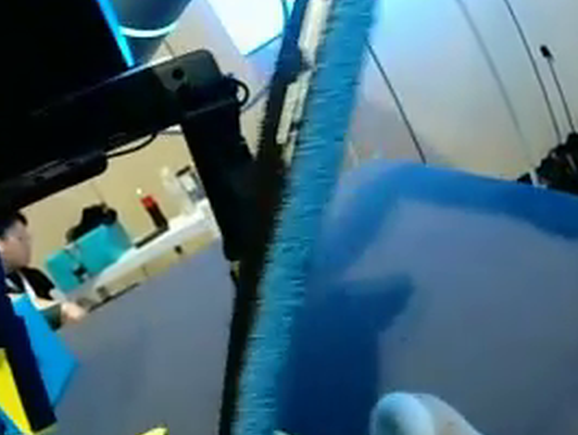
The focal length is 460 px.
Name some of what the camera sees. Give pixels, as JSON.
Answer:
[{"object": "insole", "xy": [298, 249]}]

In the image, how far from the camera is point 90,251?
170.1 centimetres

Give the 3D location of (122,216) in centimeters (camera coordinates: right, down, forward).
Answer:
(-85.9, -1.3, 228.0)

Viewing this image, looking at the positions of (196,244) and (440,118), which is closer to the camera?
(196,244)

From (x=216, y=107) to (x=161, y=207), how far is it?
2.17 metres

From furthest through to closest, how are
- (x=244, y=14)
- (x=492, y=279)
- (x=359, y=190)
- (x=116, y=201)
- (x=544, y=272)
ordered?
(x=116, y=201), (x=244, y=14), (x=359, y=190), (x=492, y=279), (x=544, y=272)

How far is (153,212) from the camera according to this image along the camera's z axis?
74.69 inches

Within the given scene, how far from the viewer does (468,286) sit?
363 mm

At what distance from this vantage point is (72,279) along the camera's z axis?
1706 millimetres

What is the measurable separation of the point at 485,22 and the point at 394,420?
235.7 centimetres

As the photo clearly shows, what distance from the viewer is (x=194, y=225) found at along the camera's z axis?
5.666 feet

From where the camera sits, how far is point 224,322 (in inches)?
21.21

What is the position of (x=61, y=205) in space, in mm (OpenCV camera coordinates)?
(-1227, -82, 2287)

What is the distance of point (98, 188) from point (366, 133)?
1.38 m

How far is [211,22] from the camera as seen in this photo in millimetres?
1961

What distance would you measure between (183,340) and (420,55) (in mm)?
1907

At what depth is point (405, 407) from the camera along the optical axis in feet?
0.34

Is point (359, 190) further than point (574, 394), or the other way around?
point (359, 190)
